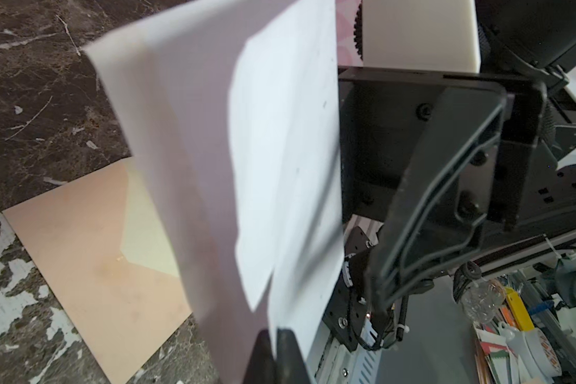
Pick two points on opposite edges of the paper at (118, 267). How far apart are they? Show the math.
Physical span ~ 16.1 cm
Opposite edges: (66, 184), (164, 340)
Span in the image = sqrt((164 - 66)**2 + (340 - 184)**2) = 184 px
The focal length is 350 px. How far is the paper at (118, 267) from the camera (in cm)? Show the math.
Depth = focal length * physical span / span in the image = 350 * 16.1 / 184 = 30.6 cm
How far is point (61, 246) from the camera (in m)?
0.296
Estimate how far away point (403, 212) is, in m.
0.107
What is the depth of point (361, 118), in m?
0.162
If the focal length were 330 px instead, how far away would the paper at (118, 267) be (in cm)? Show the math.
Depth = focal length * physical span / span in the image = 330 * 16.1 / 184 = 28.9 cm
